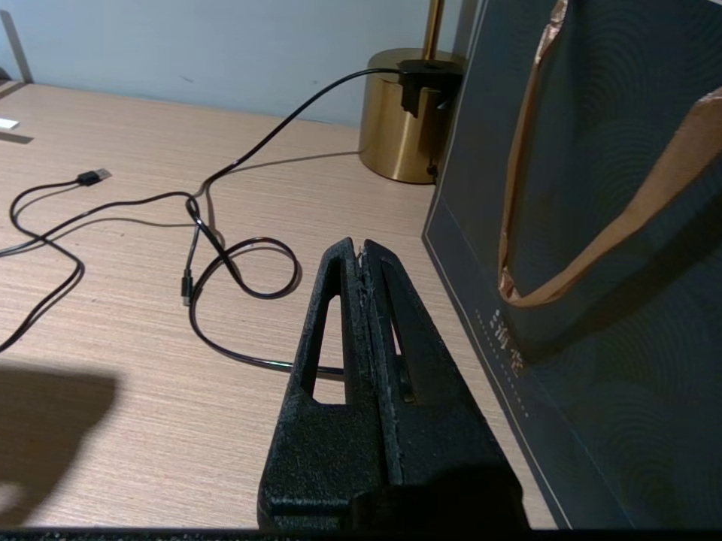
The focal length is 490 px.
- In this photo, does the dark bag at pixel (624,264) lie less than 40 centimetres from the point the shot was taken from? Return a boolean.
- True
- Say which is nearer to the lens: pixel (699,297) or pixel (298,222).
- Pixel (699,297).
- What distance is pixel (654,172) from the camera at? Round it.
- 17 centimetres.
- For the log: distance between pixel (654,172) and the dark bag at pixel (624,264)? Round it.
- 7 centimetres.
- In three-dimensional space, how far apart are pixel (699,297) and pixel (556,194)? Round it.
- 9 centimetres.
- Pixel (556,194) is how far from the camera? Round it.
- 27 centimetres.
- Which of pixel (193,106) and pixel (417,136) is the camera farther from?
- Pixel (193,106).
